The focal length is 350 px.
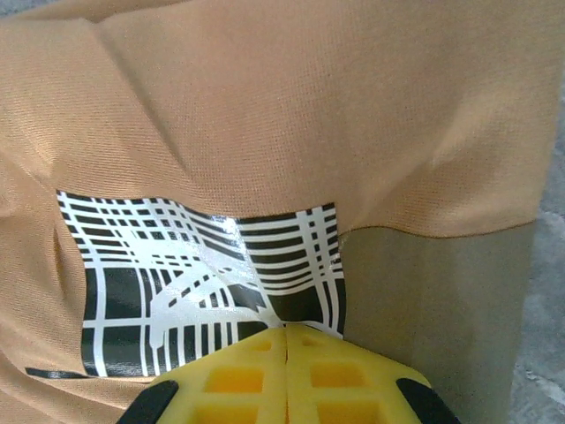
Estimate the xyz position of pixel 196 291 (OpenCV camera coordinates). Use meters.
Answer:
(-0.023, 0.021, 0.092)

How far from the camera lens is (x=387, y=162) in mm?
71

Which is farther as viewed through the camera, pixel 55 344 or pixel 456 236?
pixel 55 344

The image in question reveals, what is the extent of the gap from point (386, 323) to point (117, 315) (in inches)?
2.88

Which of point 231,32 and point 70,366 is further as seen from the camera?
point 70,366

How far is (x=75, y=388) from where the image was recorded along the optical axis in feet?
0.351

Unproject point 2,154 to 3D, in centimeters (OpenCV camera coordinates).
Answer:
(-7.0, -1.5, 8.5)

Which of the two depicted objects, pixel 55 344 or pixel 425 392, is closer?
pixel 425 392

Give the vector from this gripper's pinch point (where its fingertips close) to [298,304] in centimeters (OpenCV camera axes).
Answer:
(0.3, -1.3, -0.8)

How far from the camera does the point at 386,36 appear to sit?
2.38 inches

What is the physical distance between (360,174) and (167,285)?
5.9 centimetres

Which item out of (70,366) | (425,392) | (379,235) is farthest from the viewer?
(70,366)

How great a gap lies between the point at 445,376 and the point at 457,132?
5.8 cm

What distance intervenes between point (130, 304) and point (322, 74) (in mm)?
79

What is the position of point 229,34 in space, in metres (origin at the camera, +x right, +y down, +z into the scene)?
(-0.011, -0.034, 0.066)

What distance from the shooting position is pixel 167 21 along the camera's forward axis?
0.069 m

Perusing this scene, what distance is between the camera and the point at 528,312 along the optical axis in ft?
0.240

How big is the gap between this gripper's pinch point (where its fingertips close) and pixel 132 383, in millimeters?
49

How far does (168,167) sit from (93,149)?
0.059ft

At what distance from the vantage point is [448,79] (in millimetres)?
64

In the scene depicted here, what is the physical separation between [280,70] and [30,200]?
78 millimetres

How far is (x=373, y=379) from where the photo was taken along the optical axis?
6.4 cm

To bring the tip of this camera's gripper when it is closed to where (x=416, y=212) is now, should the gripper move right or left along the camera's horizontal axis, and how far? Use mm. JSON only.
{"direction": "right", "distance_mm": 28}

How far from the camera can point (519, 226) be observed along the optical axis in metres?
0.069

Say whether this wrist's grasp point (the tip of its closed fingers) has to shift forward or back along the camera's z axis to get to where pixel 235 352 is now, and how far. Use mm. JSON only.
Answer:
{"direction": "back", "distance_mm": 18}

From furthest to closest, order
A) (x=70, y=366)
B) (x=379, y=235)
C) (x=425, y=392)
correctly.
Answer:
(x=70, y=366) → (x=379, y=235) → (x=425, y=392)

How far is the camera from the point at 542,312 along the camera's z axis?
0.072 m
